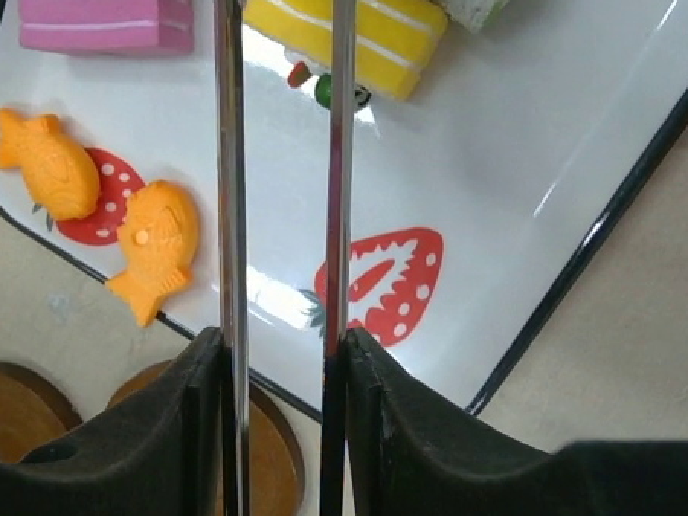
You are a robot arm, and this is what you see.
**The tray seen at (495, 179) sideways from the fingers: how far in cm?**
About 7.8 cm to the right, I think.

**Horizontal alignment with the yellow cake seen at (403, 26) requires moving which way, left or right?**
My answer: right.

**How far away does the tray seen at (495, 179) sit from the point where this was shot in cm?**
Roughly 22.4 cm.

